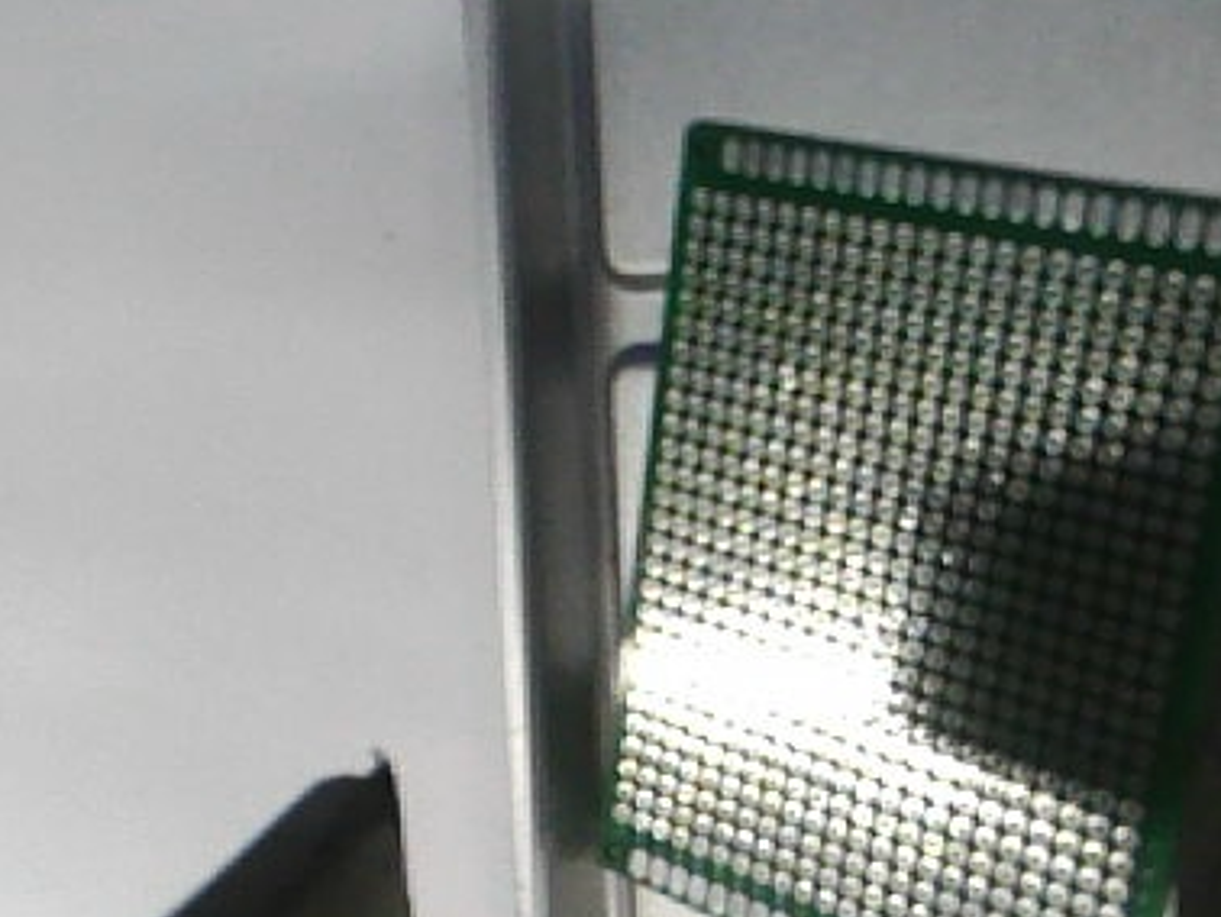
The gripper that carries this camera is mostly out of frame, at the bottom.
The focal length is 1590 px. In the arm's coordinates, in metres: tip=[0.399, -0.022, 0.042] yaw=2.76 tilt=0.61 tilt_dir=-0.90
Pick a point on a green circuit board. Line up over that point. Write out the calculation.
Green circuit board: at (967, 398)
Where the gripper would land: (992, 765)
Error right in the picture ~ -0.002 m
Error up in the picture ~ 0.034 m
Picture right, in the arm's axes = (cos(yaw), sin(yaw)) = (cos(2.76), sin(2.76)) = (-0.928, 0.372)
Picture up, in the arm's axes = (-sin(yaw), cos(yaw)) = (-0.372, -0.928)
Move = error right * picture right + error up * picture up = -0.002 * (-0.928, 0.372) + 0.034 * (-0.372, -0.928) = (-0.011, -0.032) m
Goal = tip + move = (0.399, -0.022) + (-0.011, -0.032) = (0.388, -0.054) m
Distance to move = sqrt((-0.011)**2 + (-0.032)**2) = 0.034 m
Lined up already (within 0.02 m)? 0.034 >= 0.02, so no
